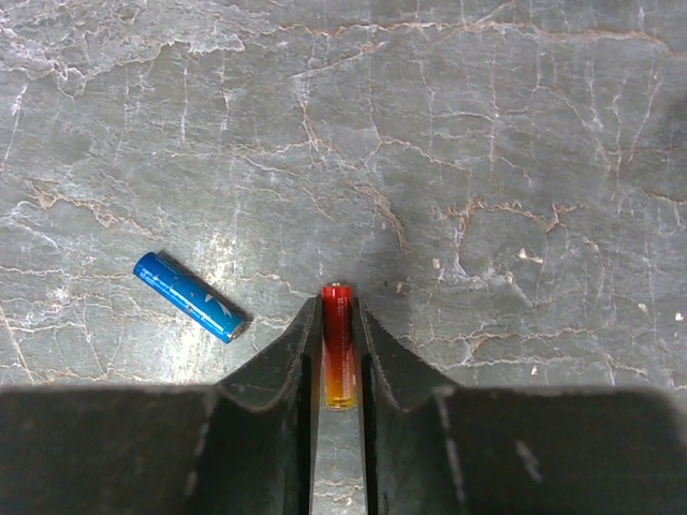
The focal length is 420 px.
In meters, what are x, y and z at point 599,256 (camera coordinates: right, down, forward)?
(0.093, 0.000, 0.150)

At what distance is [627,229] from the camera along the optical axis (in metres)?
0.150

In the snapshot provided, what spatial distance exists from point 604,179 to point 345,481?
0.145m

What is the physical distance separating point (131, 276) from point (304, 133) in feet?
0.272

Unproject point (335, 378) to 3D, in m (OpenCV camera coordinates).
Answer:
(-0.002, 0.041, 0.142)

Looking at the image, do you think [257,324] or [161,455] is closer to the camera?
[161,455]

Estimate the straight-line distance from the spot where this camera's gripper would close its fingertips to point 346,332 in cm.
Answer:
1.1

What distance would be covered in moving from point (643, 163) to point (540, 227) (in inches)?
1.70

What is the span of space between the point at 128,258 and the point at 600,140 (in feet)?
0.581

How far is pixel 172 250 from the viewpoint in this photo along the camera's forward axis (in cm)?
15.4

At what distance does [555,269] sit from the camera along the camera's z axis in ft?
0.495

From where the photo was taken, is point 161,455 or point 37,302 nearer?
point 161,455

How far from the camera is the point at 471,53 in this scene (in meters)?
0.149

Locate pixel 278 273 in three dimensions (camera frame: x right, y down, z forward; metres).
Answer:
(-0.023, 0.005, 0.153)

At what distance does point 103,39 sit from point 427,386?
0.165 metres

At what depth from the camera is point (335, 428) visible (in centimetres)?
15.5

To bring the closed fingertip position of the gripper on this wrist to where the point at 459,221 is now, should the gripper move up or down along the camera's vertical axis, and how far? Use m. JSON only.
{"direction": "up", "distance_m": 0.031}

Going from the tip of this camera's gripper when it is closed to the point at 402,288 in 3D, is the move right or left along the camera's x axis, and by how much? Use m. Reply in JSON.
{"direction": "right", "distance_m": 0.024}

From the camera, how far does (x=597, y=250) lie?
0.493 ft

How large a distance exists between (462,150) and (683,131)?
79mm

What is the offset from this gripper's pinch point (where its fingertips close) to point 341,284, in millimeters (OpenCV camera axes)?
(2, -9, 4)

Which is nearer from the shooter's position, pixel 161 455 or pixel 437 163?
pixel 161 455

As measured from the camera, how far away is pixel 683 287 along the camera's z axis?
0.150 meters

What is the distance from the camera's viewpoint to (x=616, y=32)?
0.483 feet

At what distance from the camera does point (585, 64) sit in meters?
0.148
